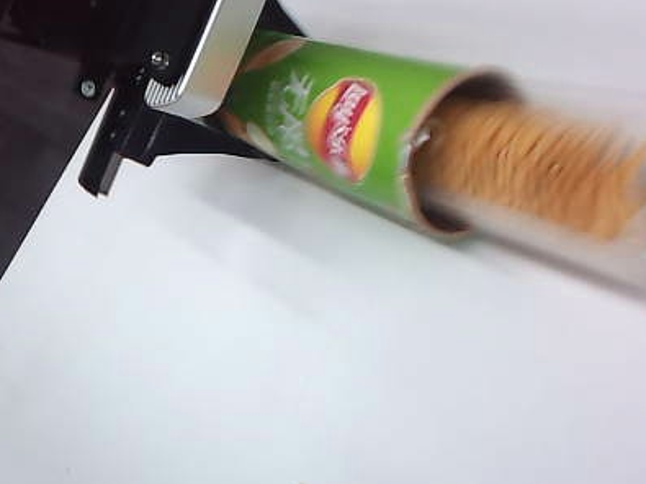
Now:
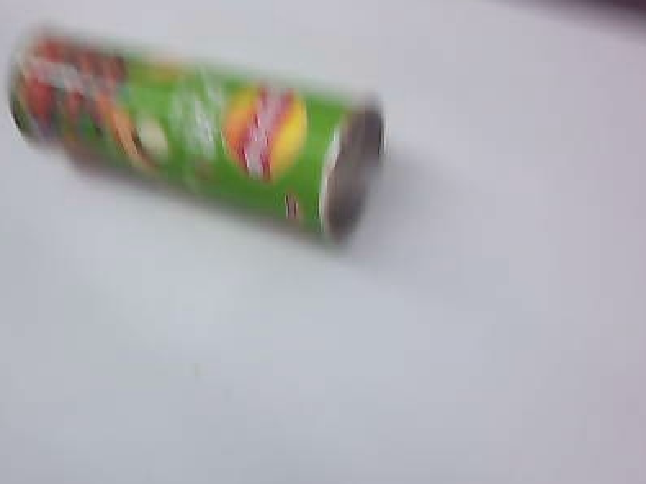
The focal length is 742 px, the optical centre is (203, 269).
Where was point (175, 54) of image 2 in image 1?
hidden
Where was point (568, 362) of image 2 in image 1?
out of view
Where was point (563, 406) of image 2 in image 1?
out of view
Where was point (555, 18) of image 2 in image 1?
out of view
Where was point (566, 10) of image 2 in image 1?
out of view
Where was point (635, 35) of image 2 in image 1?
out of view
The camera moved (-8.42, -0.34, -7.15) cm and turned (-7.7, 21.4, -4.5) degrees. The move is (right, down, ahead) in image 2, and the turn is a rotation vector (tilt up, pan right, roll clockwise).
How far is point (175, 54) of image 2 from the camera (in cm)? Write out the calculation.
Match in image 1: hidden, so can't triangulate
Depth ≈ 48.5 cm
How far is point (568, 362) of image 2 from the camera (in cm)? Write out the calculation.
Match in image 1: out of view, so can't triangulate
Depth ≈ 34.5 cm
